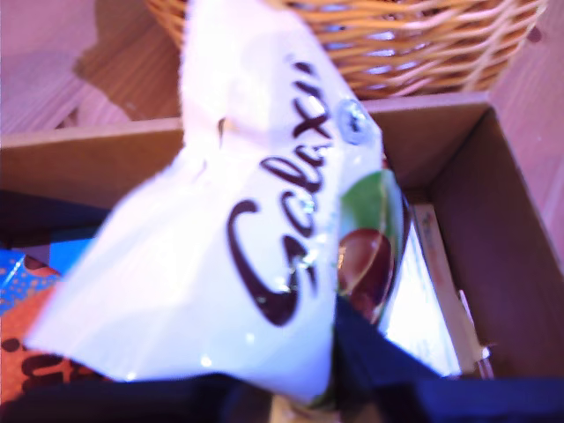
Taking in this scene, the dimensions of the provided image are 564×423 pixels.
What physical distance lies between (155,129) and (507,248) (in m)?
0.128

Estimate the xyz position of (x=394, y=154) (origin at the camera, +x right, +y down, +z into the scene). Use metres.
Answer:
(0.043, -0.025, 0.162)

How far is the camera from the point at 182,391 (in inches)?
2.33

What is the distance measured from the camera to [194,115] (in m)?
0.132

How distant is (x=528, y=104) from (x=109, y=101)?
0.229 meters

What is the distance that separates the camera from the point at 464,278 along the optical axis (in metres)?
0.176

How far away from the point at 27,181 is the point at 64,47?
12.1 centimetres

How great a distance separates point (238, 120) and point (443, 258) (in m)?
0.116

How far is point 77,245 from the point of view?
180 millimetres

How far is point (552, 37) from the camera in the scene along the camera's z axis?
24.4cm

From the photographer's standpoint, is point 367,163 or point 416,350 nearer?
point 367,163

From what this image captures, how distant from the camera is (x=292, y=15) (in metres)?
0.132

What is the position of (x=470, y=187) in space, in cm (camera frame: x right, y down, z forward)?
(7.3, -1.2, 16.0)

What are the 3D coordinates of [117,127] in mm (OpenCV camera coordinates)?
(-56, -29, 131)

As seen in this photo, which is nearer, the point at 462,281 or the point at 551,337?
the point at 551,337

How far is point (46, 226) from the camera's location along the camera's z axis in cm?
17.9

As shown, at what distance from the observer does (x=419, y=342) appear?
17.0 centimetres

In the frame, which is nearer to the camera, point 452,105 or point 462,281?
point 452,105

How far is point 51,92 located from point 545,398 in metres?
0.246

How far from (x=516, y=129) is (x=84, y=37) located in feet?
0.813

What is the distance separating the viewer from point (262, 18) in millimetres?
132
